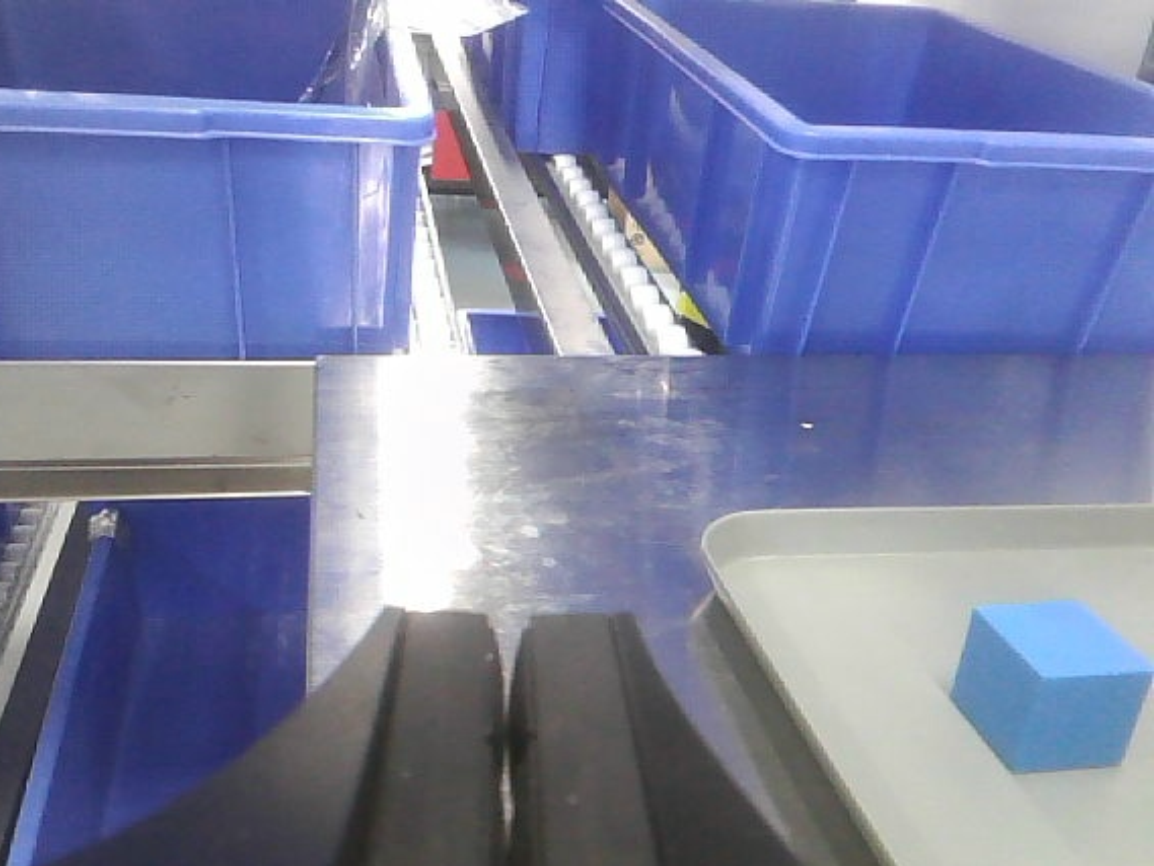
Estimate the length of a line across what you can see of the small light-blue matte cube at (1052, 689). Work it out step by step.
Actual span ≈ 4.9 cm
Endpoints: (1047, 603), (1058, 769)
Span in the image = √((1058 − 1047)² + (769 − 603)²) = 166 px
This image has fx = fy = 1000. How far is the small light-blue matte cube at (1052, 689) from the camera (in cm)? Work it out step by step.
Depth = focal length × actual span / span in the image = 1000 × 4.9 / 166 = 29.5 cm
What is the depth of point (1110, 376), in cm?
61.9
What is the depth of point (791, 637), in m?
0.353
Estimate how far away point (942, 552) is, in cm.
41.0
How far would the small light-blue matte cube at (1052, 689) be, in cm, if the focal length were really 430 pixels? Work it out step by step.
Depth = focal length × actual span / span in the image = 430 × 4.9 / 166 = 12.7 cm
